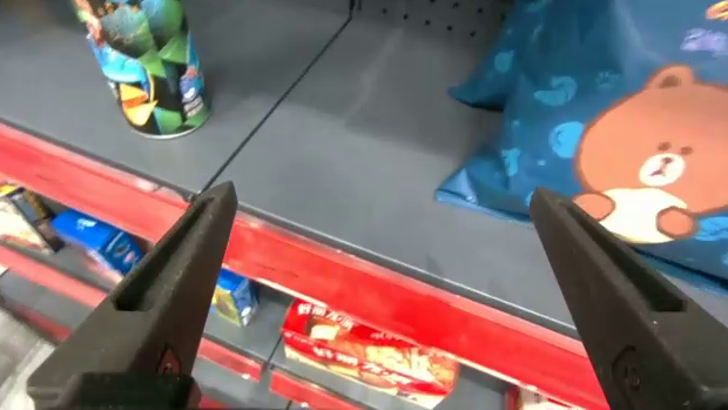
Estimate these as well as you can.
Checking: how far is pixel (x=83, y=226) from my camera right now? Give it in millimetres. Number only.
570
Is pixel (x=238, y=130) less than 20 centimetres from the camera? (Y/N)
N
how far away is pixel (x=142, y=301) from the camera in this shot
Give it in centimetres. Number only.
8
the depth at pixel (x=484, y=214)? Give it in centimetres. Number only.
27
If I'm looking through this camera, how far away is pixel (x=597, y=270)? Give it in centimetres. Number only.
9
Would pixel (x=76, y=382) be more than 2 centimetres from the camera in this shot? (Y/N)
Y
